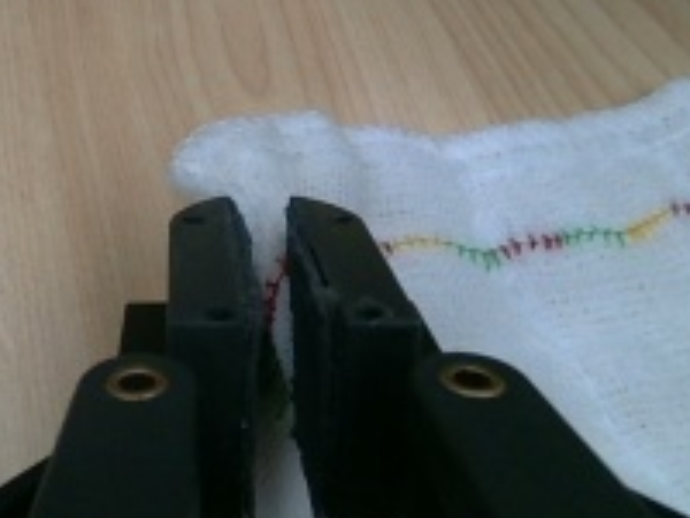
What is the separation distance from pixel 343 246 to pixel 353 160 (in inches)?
2.02

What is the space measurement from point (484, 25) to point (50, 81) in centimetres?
10.1

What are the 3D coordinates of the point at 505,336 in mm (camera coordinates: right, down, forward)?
(26, 13, 136)

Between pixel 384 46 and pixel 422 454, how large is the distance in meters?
0.118

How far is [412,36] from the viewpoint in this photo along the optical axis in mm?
173

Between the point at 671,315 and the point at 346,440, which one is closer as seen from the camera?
the point at 346,440

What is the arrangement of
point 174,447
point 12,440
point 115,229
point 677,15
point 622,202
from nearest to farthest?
1. point 174,447
2. point 12,440
3. point 115,229
4. point 622,202
5. point 677,15

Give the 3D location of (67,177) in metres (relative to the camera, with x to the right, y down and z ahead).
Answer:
(-0.052, -0.015, 0.133)

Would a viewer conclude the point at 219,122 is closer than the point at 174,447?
No

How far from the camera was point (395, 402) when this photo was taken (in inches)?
3.13

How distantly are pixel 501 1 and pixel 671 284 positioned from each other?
7.8cm

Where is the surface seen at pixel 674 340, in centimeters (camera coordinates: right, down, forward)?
(5.5, 1.3, 14.3)

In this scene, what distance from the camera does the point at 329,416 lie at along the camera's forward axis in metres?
0.080

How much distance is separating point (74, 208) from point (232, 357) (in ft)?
0.229

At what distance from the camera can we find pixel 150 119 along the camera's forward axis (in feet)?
0.473

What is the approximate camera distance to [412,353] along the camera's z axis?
0.258 feet

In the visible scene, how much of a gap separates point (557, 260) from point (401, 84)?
50 mm

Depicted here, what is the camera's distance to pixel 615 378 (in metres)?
0.137

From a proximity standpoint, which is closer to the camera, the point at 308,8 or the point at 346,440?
the point at 346,440

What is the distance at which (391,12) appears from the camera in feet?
0.575

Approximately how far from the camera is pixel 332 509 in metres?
0.082

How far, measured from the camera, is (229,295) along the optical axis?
8.0 centimetres

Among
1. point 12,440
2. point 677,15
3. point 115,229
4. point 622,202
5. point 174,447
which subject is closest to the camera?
point 174,447
